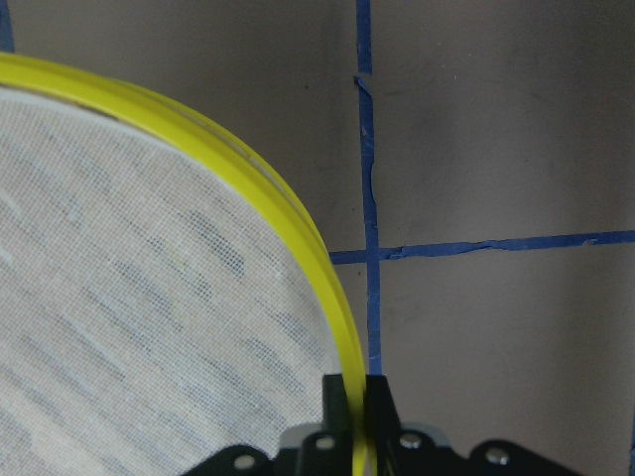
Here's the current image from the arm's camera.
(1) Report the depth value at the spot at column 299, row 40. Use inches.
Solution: 12.6 in
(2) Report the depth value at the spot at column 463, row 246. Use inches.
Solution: 14.1 in
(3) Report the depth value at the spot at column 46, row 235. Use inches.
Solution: 5.8 in
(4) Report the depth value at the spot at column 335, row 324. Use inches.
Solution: 5.3 in
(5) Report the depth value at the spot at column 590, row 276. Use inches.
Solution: 14.7 in
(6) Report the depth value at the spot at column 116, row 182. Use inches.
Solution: 5.6 in
